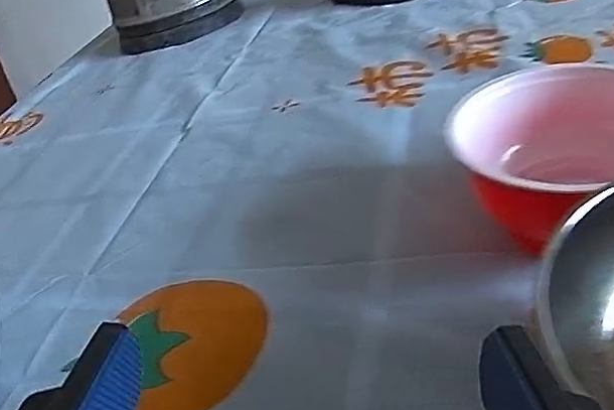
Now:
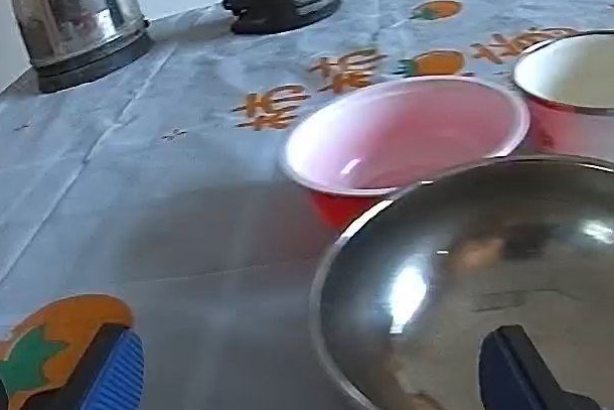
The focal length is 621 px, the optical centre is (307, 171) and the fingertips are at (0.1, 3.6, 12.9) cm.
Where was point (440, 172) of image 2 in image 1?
out of view
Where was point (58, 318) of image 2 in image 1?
[174, 306]
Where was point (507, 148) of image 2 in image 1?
out of view
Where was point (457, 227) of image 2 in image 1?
out of view
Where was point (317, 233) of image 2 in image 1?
[482, 224]
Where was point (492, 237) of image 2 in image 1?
out of view
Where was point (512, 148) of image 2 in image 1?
out of view
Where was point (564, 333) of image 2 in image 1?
out of view
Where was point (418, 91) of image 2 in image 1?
[577, 78]
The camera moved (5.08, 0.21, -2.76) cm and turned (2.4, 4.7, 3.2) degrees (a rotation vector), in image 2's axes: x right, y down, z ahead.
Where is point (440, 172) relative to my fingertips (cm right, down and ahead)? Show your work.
In image 1: out of view, so can't triangulate
Estimated depth ~ 22.5 cm
Right of the camera = (x - centre x) * depth / focal length = (440 - 307) * 22.5 / 621 = 4.8 cm
Down from the camera = (y - centre y) * depth / focal length = (172 - 171) * 22.5 / 621 = 0.0 cm
Offset = (right, down, depth) - fingertips = (4.8, 0.0, 22.5) - (0.1, 3.6, 12.9) = (4.7, -3.6, 9.6) cm
Between the fingers? no
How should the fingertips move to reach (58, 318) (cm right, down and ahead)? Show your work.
In image 1: (174, 306)
Lens distortion: too large to triangulate
Estimated depth ~ 30.9 cm
Right of the camera ~ -13.4 cm
Down from the camera ~ 7.9 cm
Offset = (right, down, depth) - fingertips = (-13.4, 7.9, 30.9) - (0.1, 3.6, 12.9) = (-13.5, 4.3, 18.0) cm
Between the fingers? no
